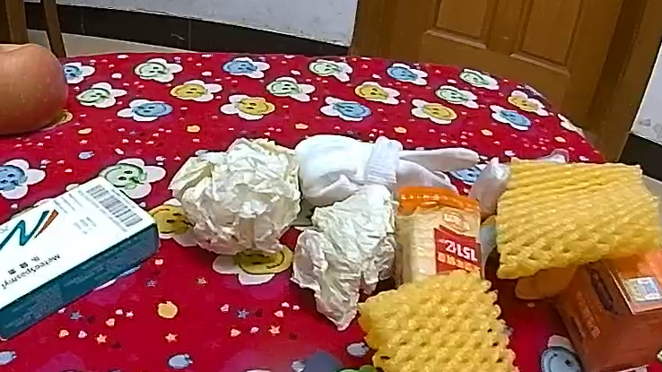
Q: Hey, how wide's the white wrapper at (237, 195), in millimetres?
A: Somewhere near 56 millimetres.
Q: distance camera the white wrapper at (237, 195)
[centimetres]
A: Approximately 23.9 centimetres.
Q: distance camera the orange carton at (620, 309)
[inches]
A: That's 7.5 inches.
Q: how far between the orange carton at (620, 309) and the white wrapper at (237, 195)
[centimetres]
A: Close to 17.3 centimetres.
